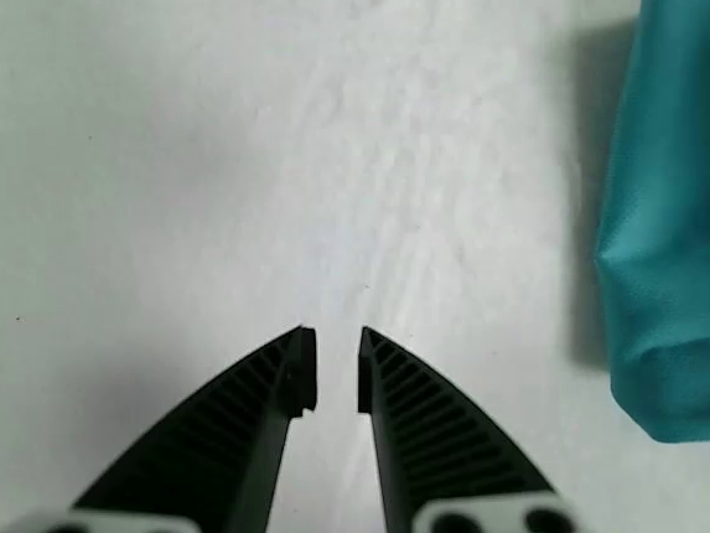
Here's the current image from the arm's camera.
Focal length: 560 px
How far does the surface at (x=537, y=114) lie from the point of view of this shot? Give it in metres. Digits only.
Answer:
0.19
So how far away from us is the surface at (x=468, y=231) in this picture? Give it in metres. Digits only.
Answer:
0.20
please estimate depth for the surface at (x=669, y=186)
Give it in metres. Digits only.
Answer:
0.19
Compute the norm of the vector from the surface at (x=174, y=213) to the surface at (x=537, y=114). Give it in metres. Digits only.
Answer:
0.13
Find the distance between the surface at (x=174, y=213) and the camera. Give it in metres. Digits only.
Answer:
0.20
